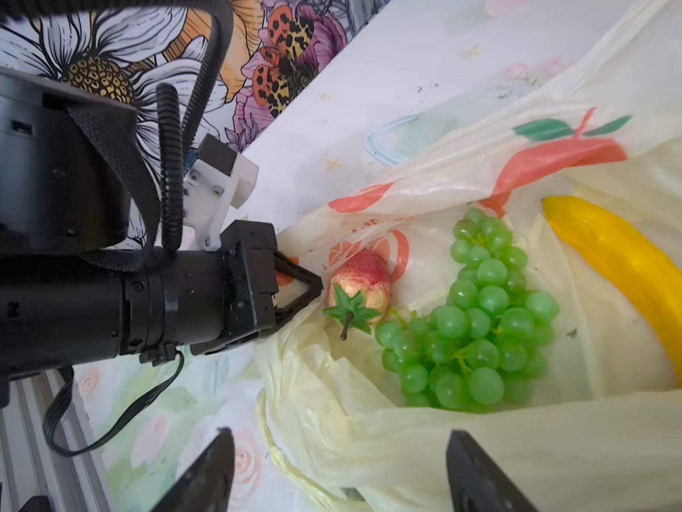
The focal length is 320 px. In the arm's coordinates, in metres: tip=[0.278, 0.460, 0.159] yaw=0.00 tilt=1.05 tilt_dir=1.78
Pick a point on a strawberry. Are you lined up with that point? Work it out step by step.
Strawberry: pixel (358, 299)
Going straight down, the gripper lands at: (412, 463)
Offset right in the image ≈ -0.019 m
Offset up in the image ≈ 0.094 m
Image right, in the arm's axes = (cos(yaw), sin(yaw)) = (cos(0.00), sin(0.00)) = (1.000, 0.000)
Image up, in the arm's axes = (-sin(yaw), cos(yaw)) = (0.000, 1.000)
Move = offset right × image right + offset up × image up = -0.019 × (1.000, 0.000) + 0.094 × (0.000, 1.000) = (-0.019, 0.094) m
New position = tip + move = (0.278, 0.460) + (-0.019, 0.094) = (0.259, 0.554) m
Length of the move = √((-0.019)² + 0.094²) = 0.096 m
Lined up (within 0.02 m)? 0.096 ≥ 0.02, so no
